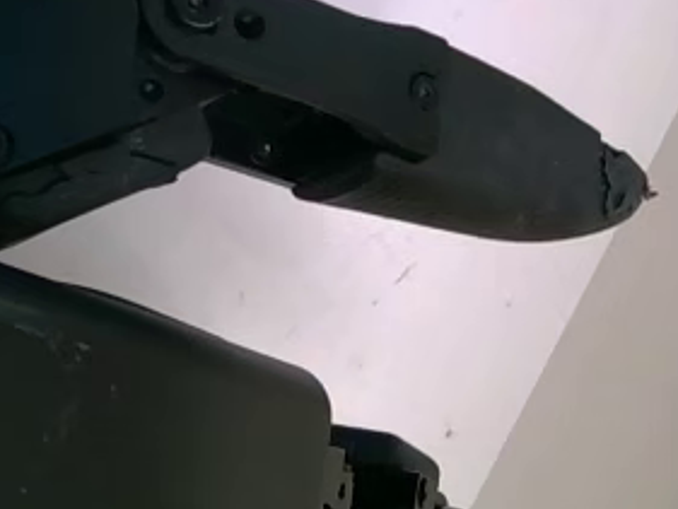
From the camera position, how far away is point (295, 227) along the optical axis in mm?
308

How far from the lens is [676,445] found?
531 millimetres

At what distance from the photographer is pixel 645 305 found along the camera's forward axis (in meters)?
0.542

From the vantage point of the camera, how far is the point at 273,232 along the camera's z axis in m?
0.300

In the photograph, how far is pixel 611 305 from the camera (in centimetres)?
54.5

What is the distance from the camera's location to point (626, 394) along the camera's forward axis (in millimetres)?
538
